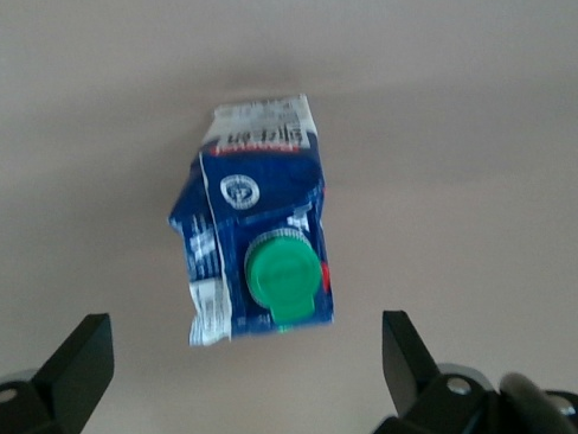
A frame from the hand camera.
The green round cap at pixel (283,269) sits 1.4 inches from the gripper's fingertips.
